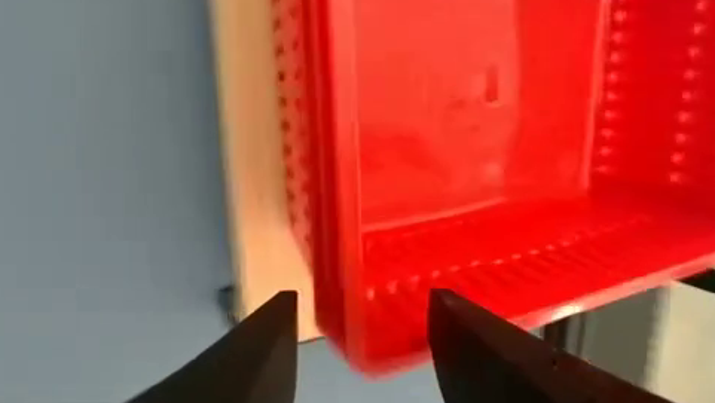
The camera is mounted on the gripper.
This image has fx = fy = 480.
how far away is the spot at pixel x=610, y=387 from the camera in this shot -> Around 6.5 centimetres
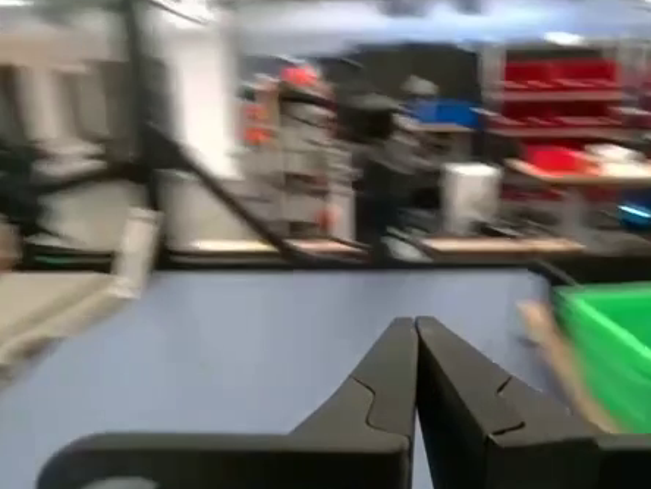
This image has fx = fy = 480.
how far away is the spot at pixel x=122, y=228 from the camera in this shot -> Around 86.2 centimetres
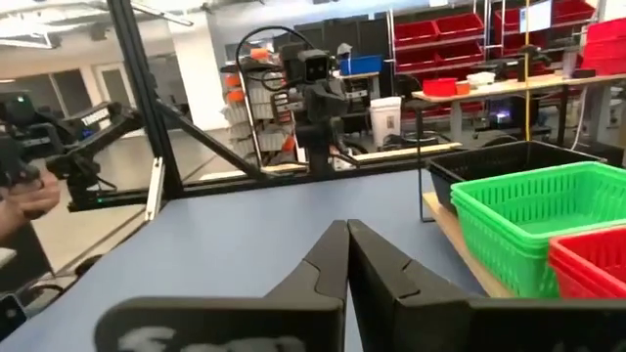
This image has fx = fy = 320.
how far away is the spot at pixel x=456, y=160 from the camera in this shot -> Around 47.4 centimetres
